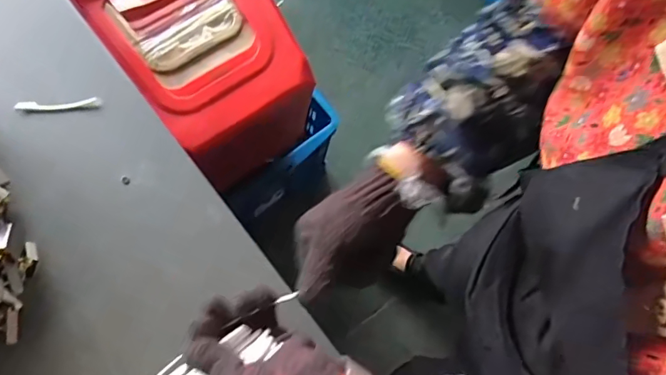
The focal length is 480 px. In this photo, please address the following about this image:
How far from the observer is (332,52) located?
4.164ft

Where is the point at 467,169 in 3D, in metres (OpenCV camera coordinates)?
(0.099, -0.013, 0.382)

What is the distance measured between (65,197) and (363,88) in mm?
898

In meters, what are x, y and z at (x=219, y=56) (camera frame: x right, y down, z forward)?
(-0.172, -0.195, 0.703)

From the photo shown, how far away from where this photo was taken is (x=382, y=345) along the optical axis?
1.19m

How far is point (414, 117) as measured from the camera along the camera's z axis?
1.288 ft

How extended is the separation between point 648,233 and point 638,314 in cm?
4.7

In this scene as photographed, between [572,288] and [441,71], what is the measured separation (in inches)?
7.63

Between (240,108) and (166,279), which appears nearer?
(166,279)

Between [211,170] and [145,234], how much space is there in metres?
0.55

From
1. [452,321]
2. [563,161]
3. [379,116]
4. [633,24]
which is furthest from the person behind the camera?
[379,116]

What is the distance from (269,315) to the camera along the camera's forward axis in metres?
0.40

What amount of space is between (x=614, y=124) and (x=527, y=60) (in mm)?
132

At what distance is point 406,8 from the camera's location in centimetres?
131.2

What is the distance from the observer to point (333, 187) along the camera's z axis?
4.180ft

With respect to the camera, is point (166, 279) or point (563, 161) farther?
point (166, 279)

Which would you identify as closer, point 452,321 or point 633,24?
point 633,24

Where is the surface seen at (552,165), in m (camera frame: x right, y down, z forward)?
(0.130, -0.012, 0.315)

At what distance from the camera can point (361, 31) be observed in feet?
4.27

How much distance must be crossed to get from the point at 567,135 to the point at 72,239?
1.533 feet

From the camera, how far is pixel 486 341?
0.61 meters

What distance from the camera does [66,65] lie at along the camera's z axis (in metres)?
0.54

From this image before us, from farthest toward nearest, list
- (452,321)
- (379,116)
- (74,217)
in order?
(379,116), (452,321), (74,217)
